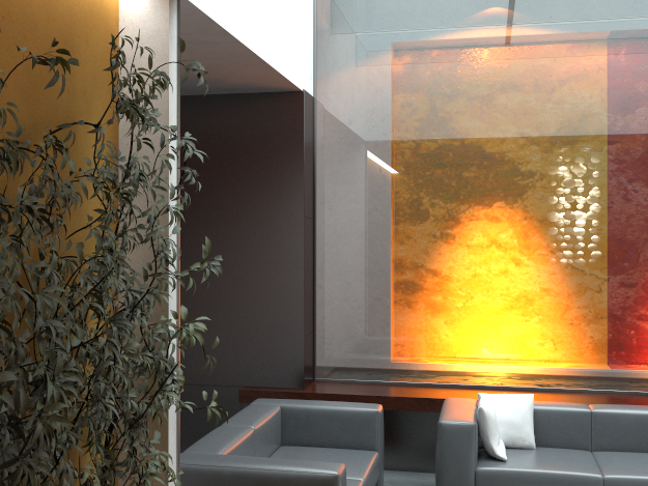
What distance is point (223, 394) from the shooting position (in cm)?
750

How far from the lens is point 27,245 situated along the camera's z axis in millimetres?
2987

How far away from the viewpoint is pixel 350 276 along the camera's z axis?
779 centimetres

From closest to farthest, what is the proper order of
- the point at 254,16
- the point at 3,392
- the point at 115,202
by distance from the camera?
the point at 3,392 → the point at 115,202 → the point at 254,16

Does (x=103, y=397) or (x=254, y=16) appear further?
(x=254, y=16)

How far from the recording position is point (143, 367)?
379cm

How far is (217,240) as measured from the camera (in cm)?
750

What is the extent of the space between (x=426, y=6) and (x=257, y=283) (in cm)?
268

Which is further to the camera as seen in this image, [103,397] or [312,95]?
[312,95]

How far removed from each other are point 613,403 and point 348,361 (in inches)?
82.3

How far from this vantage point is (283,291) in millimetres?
7400

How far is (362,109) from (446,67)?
2.49 feet

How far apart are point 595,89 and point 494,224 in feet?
4.32

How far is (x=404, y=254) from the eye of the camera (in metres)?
7.72

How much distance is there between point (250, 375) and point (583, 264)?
279 cm

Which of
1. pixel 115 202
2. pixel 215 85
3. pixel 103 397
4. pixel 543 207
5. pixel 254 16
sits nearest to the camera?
pixel 103 397

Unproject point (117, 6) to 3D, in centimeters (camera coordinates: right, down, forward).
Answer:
(-97, -111, 425)

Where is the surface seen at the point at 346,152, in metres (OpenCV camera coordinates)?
(0.19, -0.76, 7.79)

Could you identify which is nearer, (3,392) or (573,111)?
(3,392)

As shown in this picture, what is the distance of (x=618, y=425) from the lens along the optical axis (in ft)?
20.9

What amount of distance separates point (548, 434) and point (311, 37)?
3.69 m

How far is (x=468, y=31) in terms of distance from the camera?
300 inches

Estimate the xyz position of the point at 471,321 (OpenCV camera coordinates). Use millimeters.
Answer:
(1194, 642, 7627)
